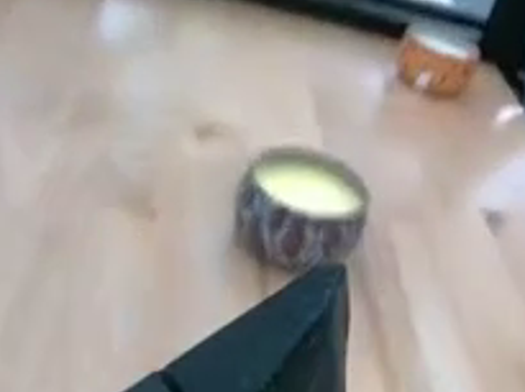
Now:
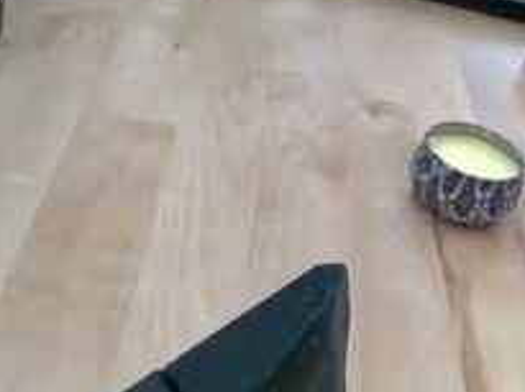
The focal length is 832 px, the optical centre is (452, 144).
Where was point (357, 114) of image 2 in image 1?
[179, 138]
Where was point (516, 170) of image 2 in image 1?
[357, 203]
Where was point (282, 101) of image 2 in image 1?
[88, 123]
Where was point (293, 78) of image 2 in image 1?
[105, 96]
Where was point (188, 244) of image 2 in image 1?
out of view
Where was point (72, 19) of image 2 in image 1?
out of view
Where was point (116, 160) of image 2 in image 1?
out of view
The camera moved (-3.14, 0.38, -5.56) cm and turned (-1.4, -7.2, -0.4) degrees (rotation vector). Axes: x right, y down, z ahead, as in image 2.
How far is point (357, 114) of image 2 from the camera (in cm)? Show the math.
Same point in image 1: (179, 138)
Lens distortion: small
Without the rotation = (179, 138) rotated by (1.4, 7.2, 0.4) degrees = (291, 117)
Parallax in x = 291 - 357 = -66 px
Pixels from centre = 291 - 452 = -161 px
Depth = (focal length * move right - pixels from centre * move ahead) / parallax = (832 * (-3.14) - (-161) * (-5.56)) / (-66) = (-2612.48 - 895.16) / (-66) = -3507.64 / (-66) = 53.1 cm
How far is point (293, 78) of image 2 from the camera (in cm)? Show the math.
Same point in image 1: (105, 96)
Lens distortion: small
Without the rotation = (105, 96) rotated by (1.4, 7.2, 0.4) degrees = (222, 76)
Parallax in x = 222 - 293 = -71 px
Pixels from centre = 222 - 452 = -230 px
Depth = (focal length * move right - pixels from centre * move ahead) / parallax = (832 * (-3.14) - (-230) * (-5.56)) / (-71) = (-2612.48 - 1278.8) / (-71) = -3891.28 / (-71) = 54.8 cm
